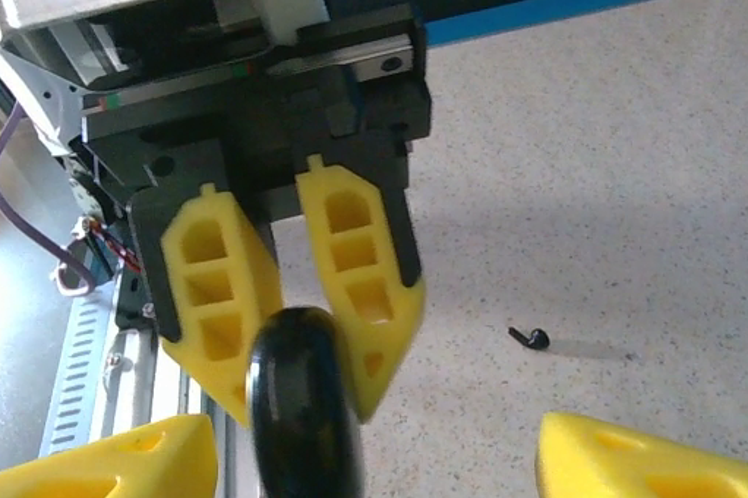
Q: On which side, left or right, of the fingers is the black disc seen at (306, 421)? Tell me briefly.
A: The answer is left.
